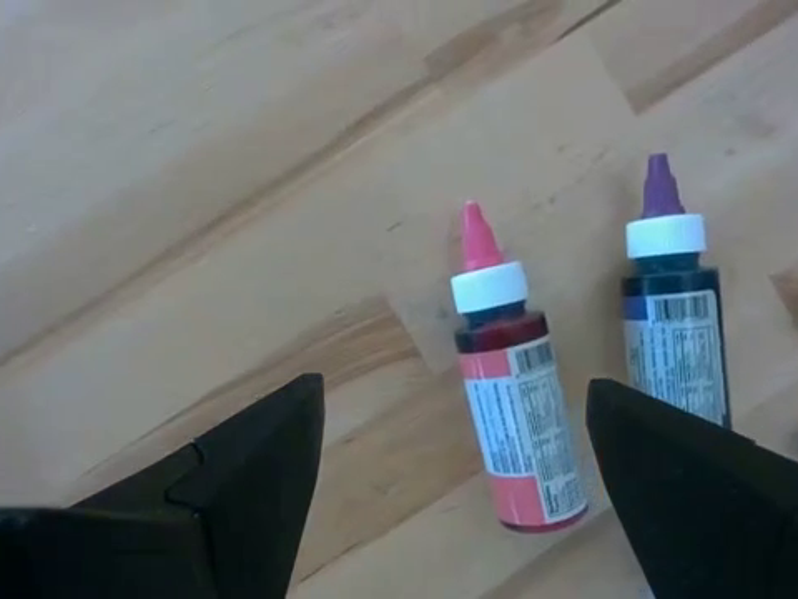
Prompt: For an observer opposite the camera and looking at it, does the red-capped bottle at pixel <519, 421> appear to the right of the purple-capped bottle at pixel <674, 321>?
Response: yes

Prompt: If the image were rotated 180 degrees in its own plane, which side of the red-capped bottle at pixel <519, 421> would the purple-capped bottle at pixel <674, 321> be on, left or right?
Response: left

